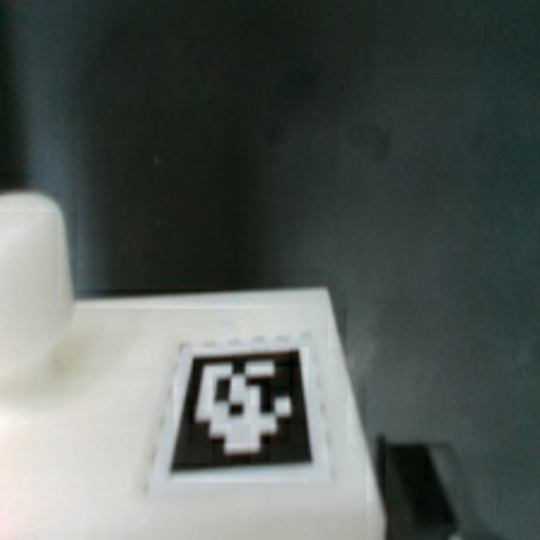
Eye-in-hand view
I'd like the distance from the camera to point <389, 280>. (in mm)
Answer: 138 millimeters
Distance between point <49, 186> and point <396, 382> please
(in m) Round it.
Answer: 0.13 meters
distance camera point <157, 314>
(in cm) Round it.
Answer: 7 centimeters
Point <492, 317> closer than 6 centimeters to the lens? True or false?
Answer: False
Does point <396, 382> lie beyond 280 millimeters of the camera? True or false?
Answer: False
